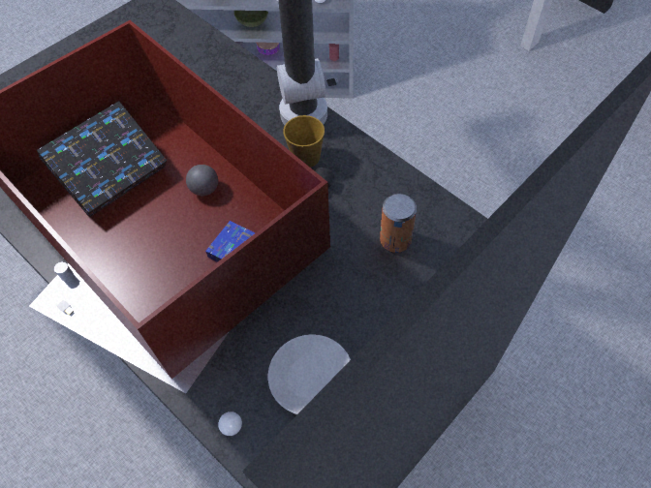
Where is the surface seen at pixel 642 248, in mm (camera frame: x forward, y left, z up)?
(2023, -1053, -14)

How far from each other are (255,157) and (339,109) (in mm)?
1166

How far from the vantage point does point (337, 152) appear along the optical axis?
4.704ft

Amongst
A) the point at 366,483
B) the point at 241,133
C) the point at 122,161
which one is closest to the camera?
the point at 366,483

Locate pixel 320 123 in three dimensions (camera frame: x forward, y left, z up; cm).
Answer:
(136.5, 1.1, 26.1)

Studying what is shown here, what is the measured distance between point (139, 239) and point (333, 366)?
1.605ft

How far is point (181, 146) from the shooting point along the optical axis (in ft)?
4.756

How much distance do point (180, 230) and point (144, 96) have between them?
0.384m

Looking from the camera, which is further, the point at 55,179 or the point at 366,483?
the point at 55,179

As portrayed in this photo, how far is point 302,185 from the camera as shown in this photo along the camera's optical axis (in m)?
1.188

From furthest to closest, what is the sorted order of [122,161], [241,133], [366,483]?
[122,161], [241,133], [366,483]

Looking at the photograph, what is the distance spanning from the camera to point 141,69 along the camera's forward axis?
56.98 inches

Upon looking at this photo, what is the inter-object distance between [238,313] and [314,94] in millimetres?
518

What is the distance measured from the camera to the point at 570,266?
78.54 inches

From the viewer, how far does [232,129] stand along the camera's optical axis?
128.2 centimetres

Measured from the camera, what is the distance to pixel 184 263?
1286 mm

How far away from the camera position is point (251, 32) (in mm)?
2211

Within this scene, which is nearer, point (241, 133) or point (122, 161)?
point (241, 133)

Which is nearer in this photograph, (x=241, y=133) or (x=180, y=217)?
(x=241, y=133)

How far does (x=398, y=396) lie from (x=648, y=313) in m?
1.439

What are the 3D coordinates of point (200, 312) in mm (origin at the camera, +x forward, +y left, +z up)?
(1080, 212, -116)

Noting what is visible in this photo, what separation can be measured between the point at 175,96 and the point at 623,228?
1513 millimetres

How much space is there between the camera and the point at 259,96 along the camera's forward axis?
1532 mm
